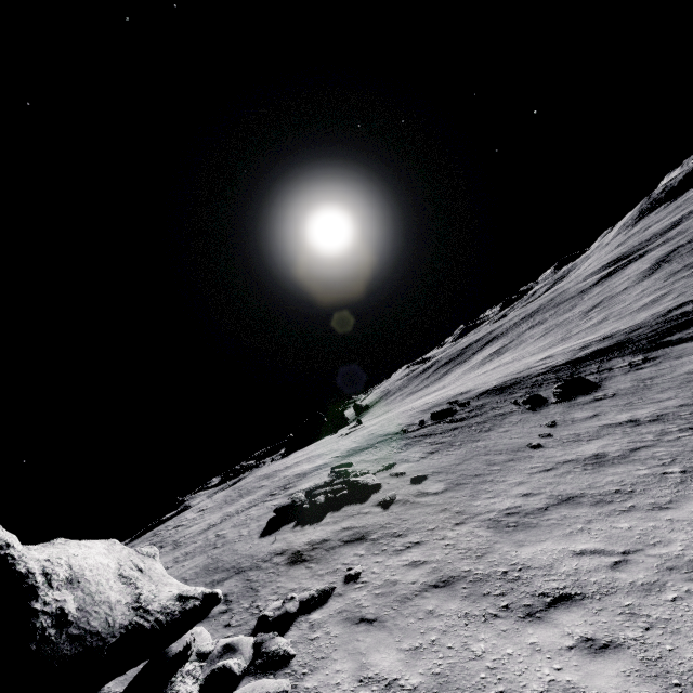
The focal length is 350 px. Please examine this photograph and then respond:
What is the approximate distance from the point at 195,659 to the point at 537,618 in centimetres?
633

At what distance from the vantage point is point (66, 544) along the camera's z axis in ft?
24.5

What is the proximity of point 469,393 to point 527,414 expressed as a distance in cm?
1109

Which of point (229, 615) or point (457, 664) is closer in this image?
point (457, 664)

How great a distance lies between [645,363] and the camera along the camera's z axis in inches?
796

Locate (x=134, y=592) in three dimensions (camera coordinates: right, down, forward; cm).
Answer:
(-441, 513, 721)

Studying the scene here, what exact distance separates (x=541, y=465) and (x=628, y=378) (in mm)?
11252

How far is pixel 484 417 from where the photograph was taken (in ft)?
71.4

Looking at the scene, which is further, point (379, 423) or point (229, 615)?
point (379, 423)

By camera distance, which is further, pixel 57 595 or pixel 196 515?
pixel 196 515

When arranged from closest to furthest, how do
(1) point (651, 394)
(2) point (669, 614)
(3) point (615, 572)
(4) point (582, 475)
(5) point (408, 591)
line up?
(2) point (669, 614), (3) point (615, 572), (5) point (408, 591), (4) point (582, 475), (1) point (651, 394)

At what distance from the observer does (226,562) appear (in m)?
12.4

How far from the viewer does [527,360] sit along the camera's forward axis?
124 ft

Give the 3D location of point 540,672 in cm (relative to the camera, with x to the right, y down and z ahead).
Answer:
(256, 430, 457)

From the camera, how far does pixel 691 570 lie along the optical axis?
17.9ft

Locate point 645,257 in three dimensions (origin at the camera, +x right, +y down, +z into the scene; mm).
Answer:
(57406, -17128, 66438)

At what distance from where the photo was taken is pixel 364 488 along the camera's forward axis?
595 inches

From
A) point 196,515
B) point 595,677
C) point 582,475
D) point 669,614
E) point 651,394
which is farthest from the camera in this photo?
point 196,515

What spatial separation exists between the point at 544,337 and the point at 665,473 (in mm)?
49970

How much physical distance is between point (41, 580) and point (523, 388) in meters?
26.7

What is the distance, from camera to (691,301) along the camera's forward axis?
2802cm

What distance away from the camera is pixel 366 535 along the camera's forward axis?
1096 cm

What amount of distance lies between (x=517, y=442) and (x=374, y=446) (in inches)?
434
